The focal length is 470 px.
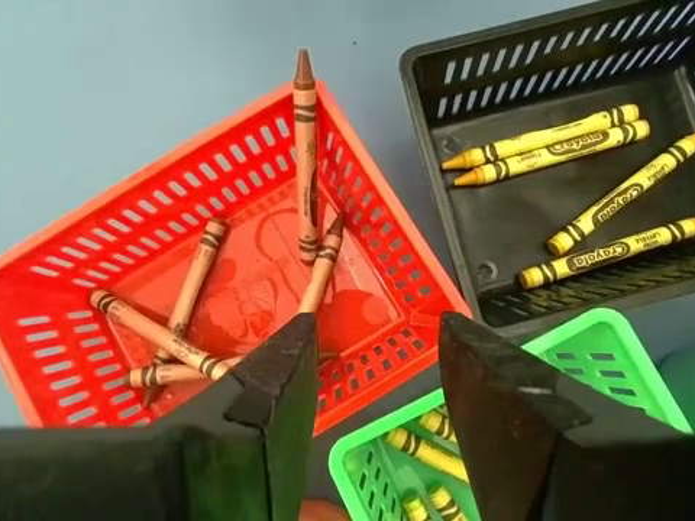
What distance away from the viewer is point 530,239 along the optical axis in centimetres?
21.8

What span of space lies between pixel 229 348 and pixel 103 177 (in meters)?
0.107

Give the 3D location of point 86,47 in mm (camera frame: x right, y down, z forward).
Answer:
(-136, -111, 239)

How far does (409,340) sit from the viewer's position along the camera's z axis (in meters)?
0.186

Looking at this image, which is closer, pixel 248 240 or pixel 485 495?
pixel 485 495

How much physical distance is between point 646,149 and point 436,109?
10.1 centimetres

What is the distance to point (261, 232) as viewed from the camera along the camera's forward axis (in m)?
0.222

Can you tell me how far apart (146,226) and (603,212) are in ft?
0.656

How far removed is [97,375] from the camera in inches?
7.67

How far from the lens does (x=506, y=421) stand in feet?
0.244

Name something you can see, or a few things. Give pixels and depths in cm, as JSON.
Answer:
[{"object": "green tray", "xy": [598, 362], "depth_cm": 17.9}, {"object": "red tray", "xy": [48, 311], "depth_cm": 18.9}]

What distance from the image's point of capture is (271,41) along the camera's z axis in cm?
23.6

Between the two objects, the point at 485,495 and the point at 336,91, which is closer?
the point at 485,495

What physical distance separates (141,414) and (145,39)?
0.611 ft

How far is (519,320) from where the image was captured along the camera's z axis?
174 millimetres

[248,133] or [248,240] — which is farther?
[248,240]

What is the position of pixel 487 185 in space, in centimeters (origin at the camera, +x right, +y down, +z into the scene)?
(6.5, -3.5, 22.1)

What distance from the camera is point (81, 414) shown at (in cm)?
17.6
